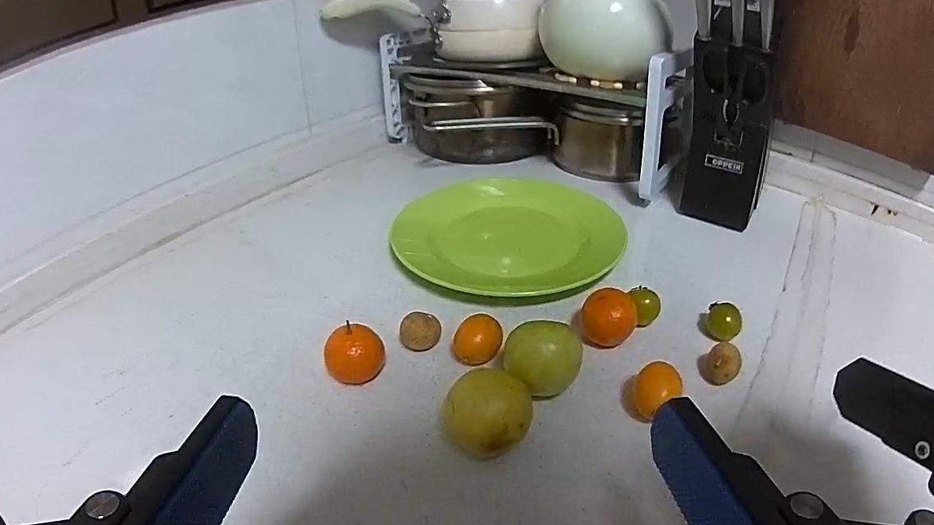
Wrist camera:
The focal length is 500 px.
Prompt: Looking at the picture, what's the actual width of the yellow-green pear?
Response: 48 mm.

Prompt: Estimate the distance that separates the green plate at pixel (507, 238) and the white kitchen counter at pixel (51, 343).
Response: 461 mm.

Prompt: please estimate depth for the yellow-green pear
Response: 253 mm.

Prompt: Of the knife block and the white kitchen counter, which sits deeper in the scene?
Response: The knife block.

